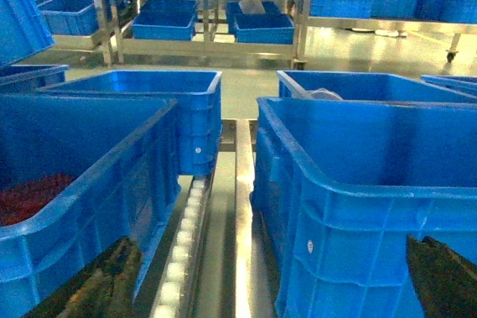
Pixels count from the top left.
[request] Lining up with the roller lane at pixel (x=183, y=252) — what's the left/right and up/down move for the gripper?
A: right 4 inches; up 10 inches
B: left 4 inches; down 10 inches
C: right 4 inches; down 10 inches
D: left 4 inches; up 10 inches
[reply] B
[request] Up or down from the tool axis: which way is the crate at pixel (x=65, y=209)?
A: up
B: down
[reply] B
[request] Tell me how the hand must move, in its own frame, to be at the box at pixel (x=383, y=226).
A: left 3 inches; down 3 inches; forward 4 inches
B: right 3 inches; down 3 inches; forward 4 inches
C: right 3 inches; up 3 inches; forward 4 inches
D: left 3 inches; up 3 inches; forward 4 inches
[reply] B
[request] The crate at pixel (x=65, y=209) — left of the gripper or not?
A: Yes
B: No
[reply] A
